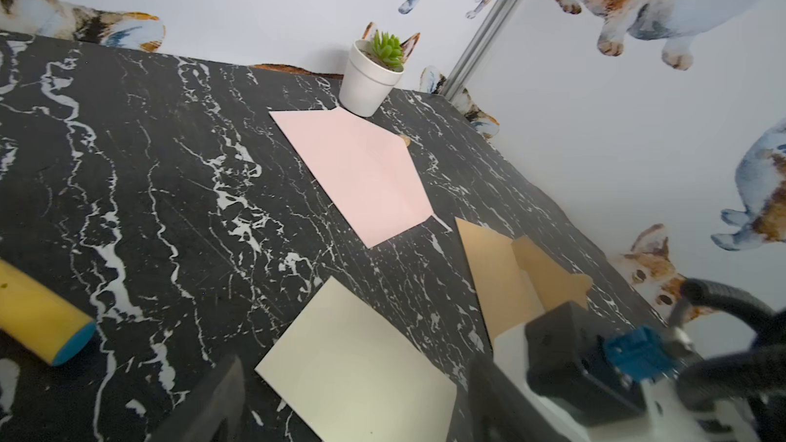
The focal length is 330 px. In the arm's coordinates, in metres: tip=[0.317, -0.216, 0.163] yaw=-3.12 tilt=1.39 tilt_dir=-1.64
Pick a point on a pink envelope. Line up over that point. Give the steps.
Pink envelope: at (359, 159)
Spot straight below the gripper: below the picture
Gap right in the picture: about 0.064 m
Gap up in the picture: about 0.313 m
Picture right, in the arm's axes = (cos(yaw), sin(yaw)) = (cos(-3.12), sin(-3.12)) = (-1.000, -0.022)
Picture up, in the arm's axes = (-sin(yaw), cos(yaw)) = (0.022, -1.000)
Move = gap right * picture right + gap up * picture up = 0.064 * (-1.000, -0.022) + 0.313 * (0.022, -1.000) = (-0.057, -0.314) m
Target = tip + move = (0.317, -0.216) + (-0.057, -0.314) = (0.260, -0.530) m
Length of the move = sqrt((-0.057)^2 + (-0.314)^2) = 0.319 m
Already lined up (within 0.02 m)? 0.319 >= 0.02, so no
